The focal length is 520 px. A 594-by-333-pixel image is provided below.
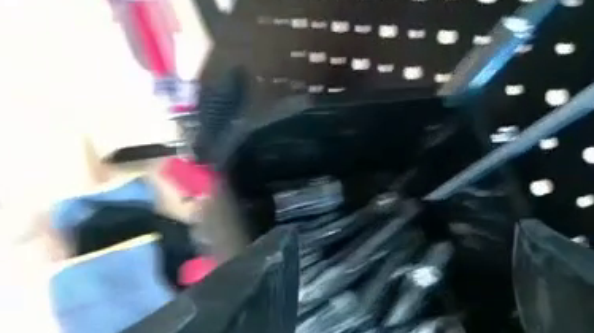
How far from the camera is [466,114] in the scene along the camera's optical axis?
20.0 cm

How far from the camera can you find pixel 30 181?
40.5 centimetres

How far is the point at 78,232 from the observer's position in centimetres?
38.8

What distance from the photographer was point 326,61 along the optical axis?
0.290m

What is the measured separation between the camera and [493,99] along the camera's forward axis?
206 millimetres

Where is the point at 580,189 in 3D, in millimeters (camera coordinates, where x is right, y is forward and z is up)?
(105, 181, -9)

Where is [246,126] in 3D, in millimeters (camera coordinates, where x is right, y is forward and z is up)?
(-14, 151, 12)

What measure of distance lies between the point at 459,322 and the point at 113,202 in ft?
0.958

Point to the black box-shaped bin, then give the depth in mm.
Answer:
(369, 260), 190 mm

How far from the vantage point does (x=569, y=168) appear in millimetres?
184

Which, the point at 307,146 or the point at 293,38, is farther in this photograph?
the point at 293,38

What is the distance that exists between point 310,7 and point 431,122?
139 millimetres

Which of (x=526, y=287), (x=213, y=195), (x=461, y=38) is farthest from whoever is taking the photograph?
(x=461, y=38)

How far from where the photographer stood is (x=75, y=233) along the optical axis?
388 millimetres

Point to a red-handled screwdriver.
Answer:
(148, 16)

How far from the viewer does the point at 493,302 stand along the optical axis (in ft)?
0.603

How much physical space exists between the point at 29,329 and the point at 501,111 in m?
0.325

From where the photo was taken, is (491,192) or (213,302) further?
(491,192)

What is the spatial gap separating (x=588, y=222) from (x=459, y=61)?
85mm
